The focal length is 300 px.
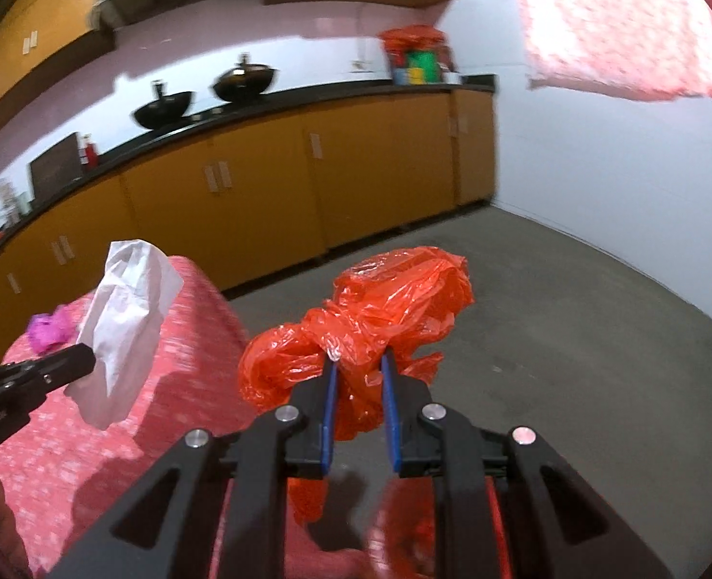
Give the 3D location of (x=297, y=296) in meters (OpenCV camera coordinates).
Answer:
(-0.236, 0.030, 1.188)

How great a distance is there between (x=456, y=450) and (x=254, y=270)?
124.6 centimetres

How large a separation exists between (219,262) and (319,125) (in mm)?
685

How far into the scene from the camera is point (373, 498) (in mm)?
532

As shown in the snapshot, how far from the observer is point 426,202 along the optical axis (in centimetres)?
146.1

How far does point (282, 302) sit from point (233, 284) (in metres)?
0.236

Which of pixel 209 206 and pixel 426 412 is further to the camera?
pixel 209 206

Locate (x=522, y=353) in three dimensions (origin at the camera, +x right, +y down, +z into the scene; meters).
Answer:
(0.497, 0.194, 0.776)

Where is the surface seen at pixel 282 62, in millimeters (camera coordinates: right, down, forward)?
(-420, -1269, 1265)

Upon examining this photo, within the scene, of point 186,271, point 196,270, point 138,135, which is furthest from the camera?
point 138,135

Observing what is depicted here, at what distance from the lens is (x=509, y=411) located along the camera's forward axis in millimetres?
635

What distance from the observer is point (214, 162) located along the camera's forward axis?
941mm

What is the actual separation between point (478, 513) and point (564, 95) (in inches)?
65.05

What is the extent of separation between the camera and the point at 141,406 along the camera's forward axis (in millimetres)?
200

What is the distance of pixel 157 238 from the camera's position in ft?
3.126

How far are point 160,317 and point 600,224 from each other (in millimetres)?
1657

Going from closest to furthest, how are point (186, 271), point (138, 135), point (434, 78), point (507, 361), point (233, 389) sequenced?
point (233, 389) → point (186, 271) → point (507, 361) → point (138, 135) → point (434, 78)

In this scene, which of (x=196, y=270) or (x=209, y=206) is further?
(x=209, y=206)

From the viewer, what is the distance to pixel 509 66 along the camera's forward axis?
3.662 feet

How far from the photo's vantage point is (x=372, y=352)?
111mm

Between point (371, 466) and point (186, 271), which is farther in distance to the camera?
point (371, 466)

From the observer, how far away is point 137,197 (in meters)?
0.846

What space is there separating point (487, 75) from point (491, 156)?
1.701ft
